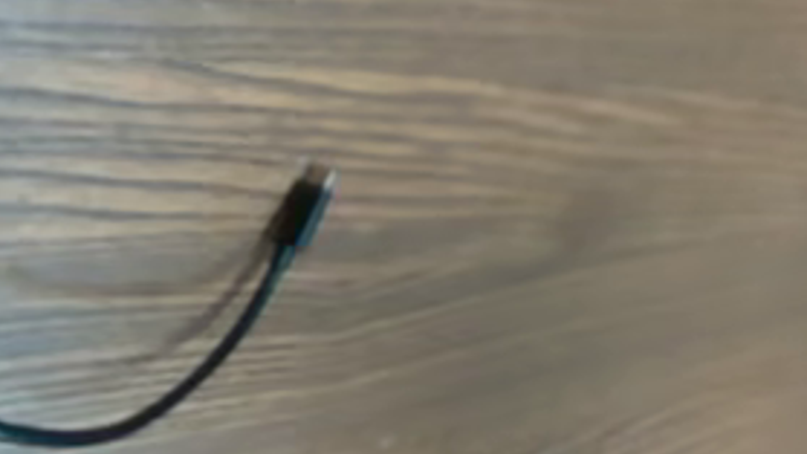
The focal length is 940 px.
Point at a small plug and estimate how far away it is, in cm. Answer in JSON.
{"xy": [310, 195], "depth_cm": 31.1}
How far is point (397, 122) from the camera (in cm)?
32.8
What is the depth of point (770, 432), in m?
0.583
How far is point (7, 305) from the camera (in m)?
0.255
